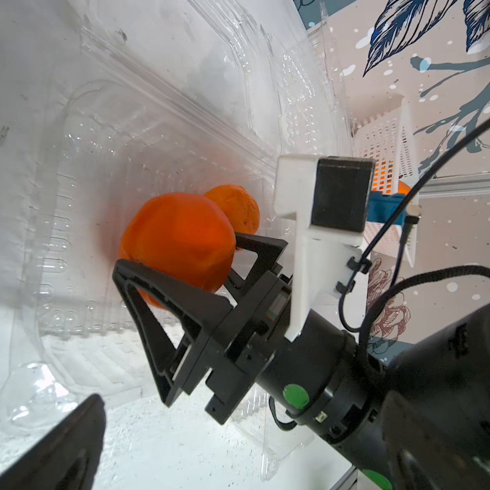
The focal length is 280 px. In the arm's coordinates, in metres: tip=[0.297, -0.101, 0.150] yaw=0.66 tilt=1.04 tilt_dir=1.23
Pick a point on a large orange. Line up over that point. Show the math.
Large orange: pixel (178, 238)
Spot straight below the gripper: (61, 335)
Gap right in the picture: about 0.034 m
Gap up in the picture: about 0.056 m
Picture right, in the arm's axes = (cos(yaw), sin(yaw)) = (cos(0.66), sin(0.66)) = (0.790, 0.613)
Picture up, in the arm's axes = (-sin(yaw), cos(yaw)) = (-0.613, 0.790)
Move = gap right * picture right + gap up * picture up = 0.034 * (0.790, 0.613) + 0.056 * (-0.613, 0.790) = (-0.007, 0.065) m
Target = tip + move = (0.297, -0.101) + (-0.007, 0.065) = (0.290, -0.036) m
Distance to move = sqrt((-0.007)^2 + 0.065^2) = 0.065 m
Lined up to begin with (within 0.02 m)? 0.065 >= 0.02, so no
